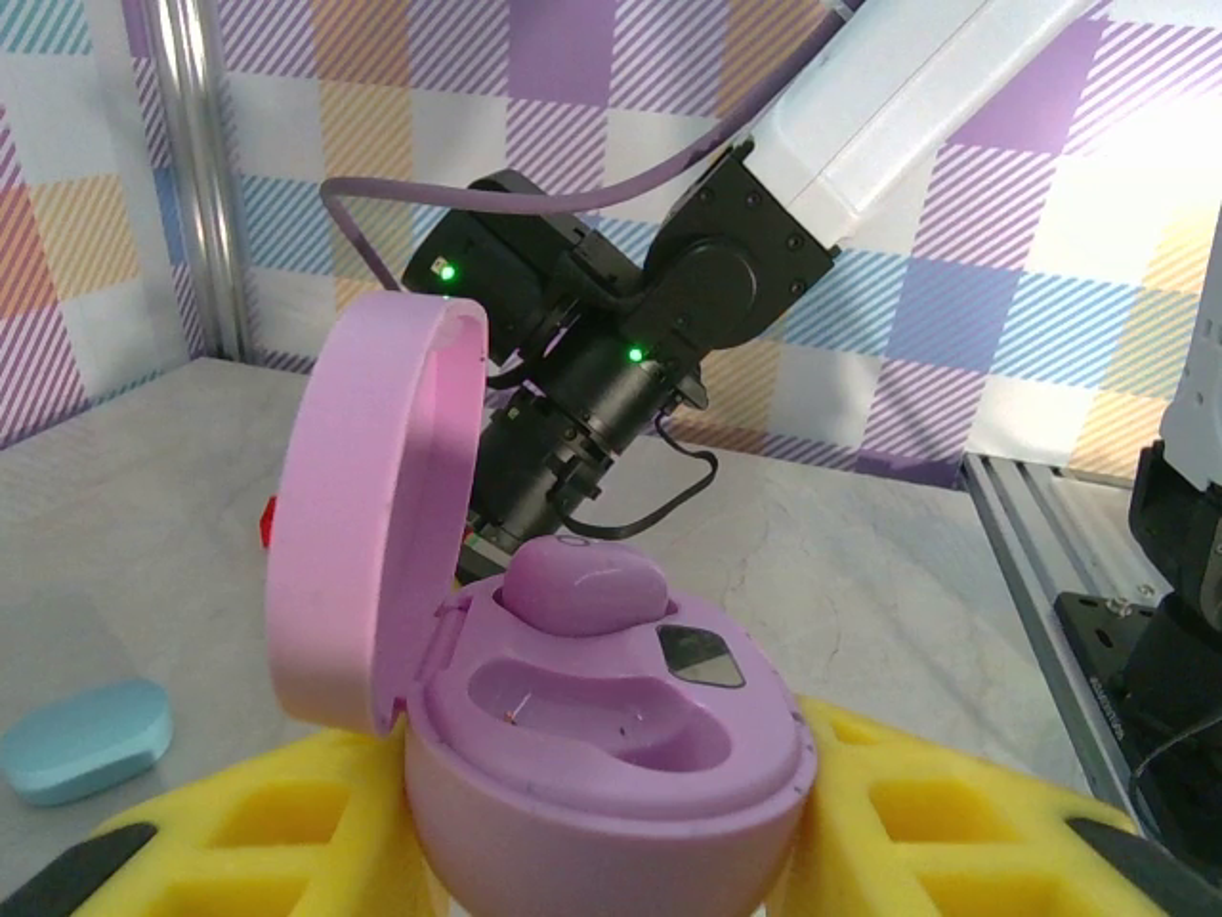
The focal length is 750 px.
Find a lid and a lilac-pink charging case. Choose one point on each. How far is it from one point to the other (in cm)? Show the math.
Lid: at (379, 463), depth ~ 5.1 cm
Lilac-pink charging case: at (592, 774), depth ~ 5.7 cm
Offset across the image ~ 2.8 cm
Depth offset = 5.7 - 5.1 = 0.6 cm
Distance = sqrt(offset across the image**2 + depth offset**2) = sqrt(2.8**2 + 0.6**2) = 2.9 cm
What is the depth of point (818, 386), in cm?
67.7
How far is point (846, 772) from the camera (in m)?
0.067
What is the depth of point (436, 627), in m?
0.080
